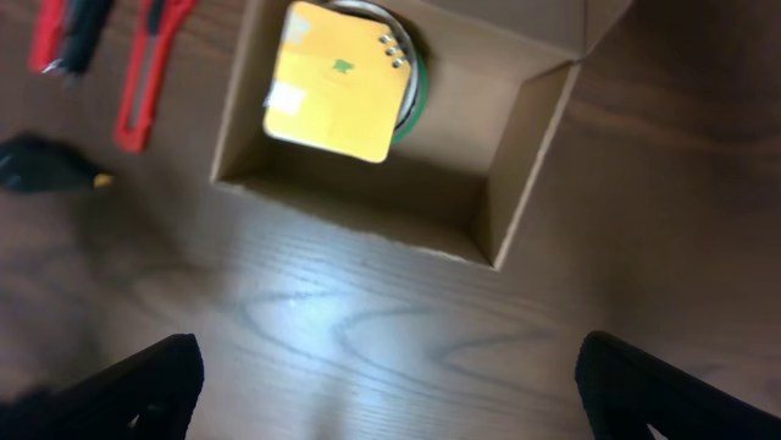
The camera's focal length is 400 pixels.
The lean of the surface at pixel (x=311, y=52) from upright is 83 degrees.
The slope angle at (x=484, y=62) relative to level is 87 degrees.
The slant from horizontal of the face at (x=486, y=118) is 0 degrees.
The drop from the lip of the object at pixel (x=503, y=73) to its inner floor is 3.9 inches.
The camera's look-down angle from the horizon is 78 degrees.
